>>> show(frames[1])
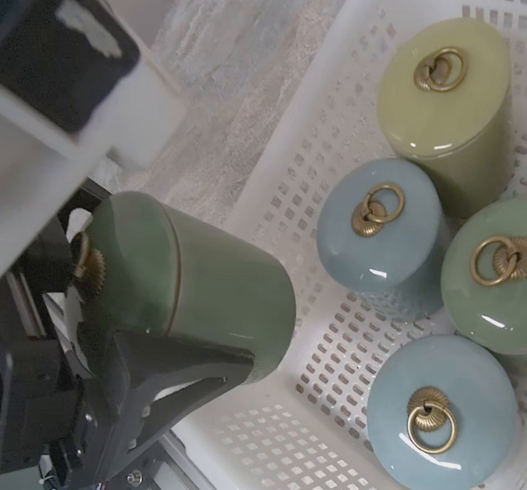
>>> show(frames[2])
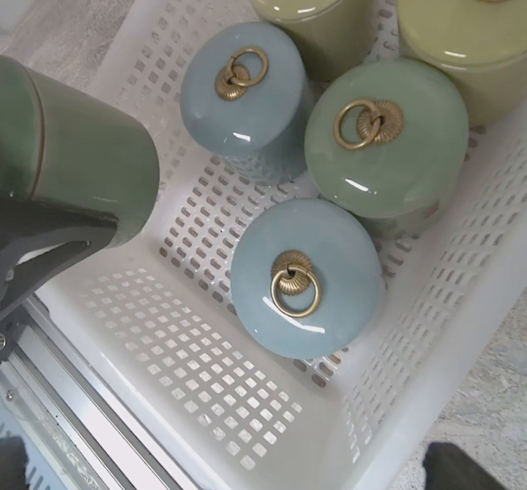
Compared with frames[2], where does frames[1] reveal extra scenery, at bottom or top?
Top.

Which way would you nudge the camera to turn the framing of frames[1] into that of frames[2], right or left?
Right.

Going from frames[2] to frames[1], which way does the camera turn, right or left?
Left.

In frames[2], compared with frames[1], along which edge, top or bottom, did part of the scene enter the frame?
Bottom.

